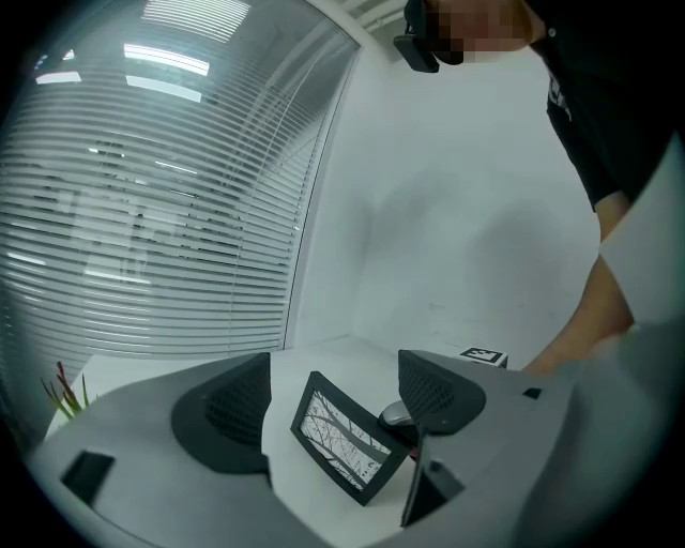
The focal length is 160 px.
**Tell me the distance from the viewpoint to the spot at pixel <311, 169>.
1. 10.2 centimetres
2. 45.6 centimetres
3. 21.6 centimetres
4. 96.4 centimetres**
2

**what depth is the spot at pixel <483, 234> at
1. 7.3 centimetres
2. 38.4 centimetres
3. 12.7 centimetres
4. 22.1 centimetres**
2

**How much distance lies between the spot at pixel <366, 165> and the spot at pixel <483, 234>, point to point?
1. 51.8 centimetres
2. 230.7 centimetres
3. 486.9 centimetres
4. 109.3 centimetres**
1

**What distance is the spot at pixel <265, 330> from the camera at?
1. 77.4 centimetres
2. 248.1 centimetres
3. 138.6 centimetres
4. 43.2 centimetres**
4

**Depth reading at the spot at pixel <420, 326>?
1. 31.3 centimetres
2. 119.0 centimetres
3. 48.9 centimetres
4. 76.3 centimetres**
3

